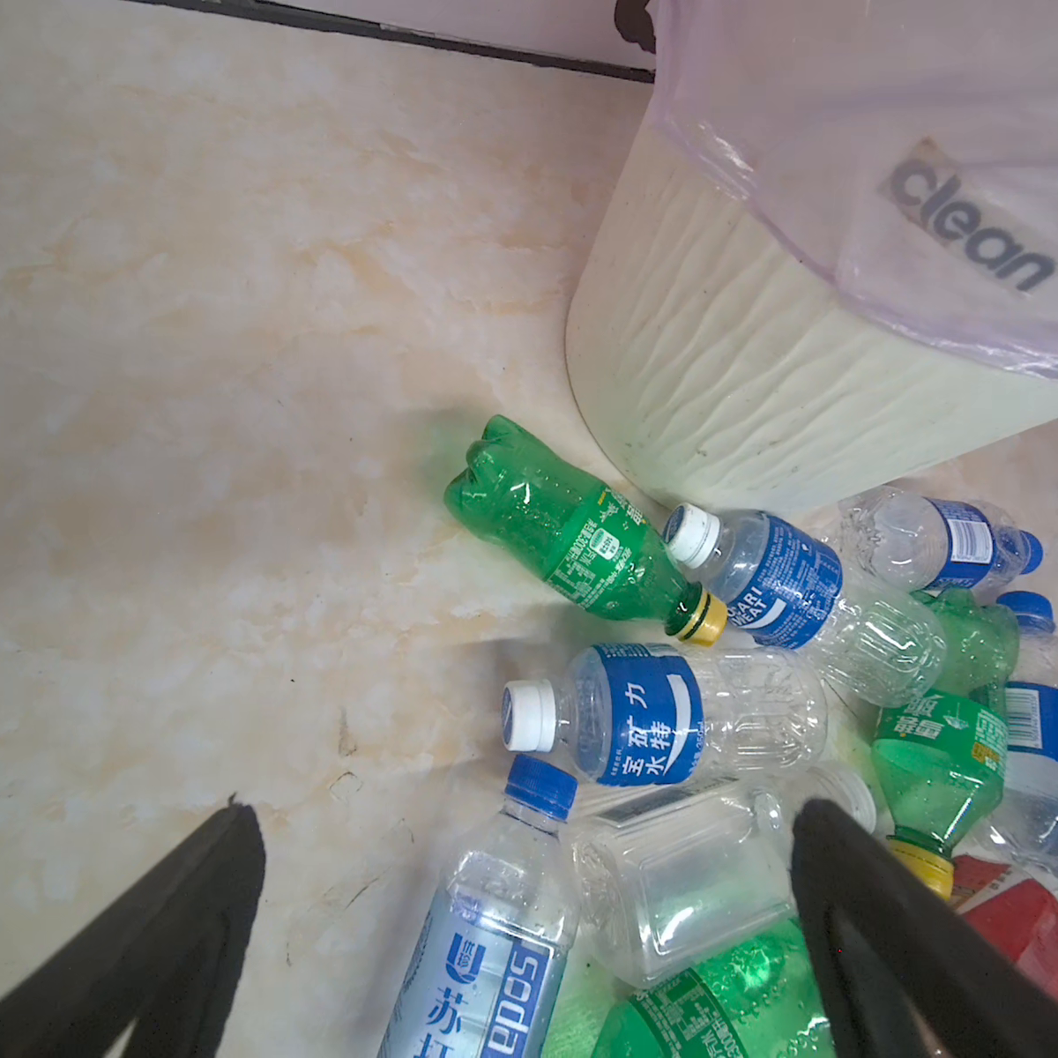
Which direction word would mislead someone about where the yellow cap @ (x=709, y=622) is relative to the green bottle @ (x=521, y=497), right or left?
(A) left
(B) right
A
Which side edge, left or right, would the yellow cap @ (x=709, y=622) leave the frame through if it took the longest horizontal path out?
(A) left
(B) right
A
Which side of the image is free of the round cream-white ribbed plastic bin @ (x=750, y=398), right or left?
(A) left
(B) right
A
